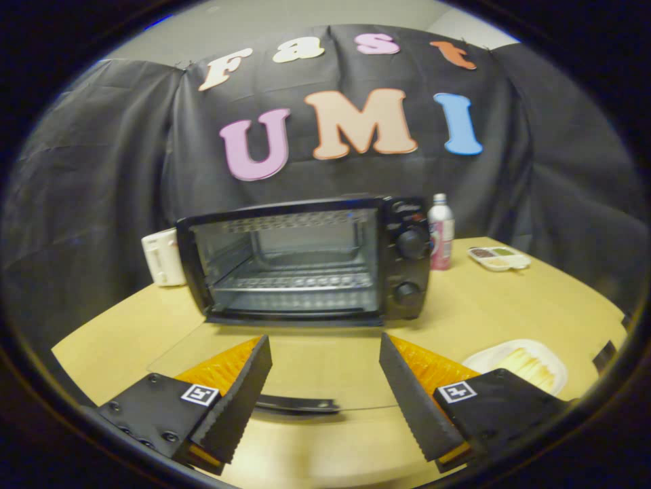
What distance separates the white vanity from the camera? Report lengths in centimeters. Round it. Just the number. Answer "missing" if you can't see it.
missing
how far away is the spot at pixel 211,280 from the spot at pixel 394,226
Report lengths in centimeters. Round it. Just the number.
27
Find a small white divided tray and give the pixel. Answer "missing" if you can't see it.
500,257
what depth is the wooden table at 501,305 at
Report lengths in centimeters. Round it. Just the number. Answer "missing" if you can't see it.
31
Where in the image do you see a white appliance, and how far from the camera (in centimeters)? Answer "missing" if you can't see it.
163,257, 49 cm
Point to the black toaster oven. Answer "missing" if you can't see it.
304,261
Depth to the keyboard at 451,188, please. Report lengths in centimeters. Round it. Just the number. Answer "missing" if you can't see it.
missing
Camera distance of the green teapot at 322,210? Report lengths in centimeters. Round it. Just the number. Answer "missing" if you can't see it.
missing
